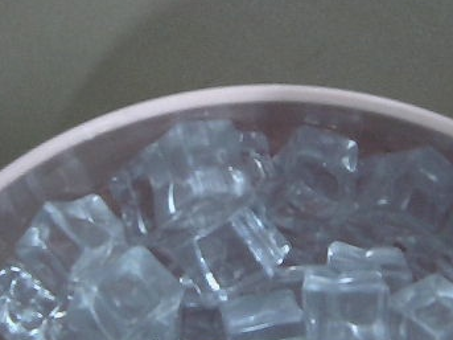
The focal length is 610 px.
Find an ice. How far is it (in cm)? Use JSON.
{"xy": [20, 307], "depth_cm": 17.8}
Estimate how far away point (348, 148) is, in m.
0.18
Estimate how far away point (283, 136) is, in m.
0.18
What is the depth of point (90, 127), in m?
0.13
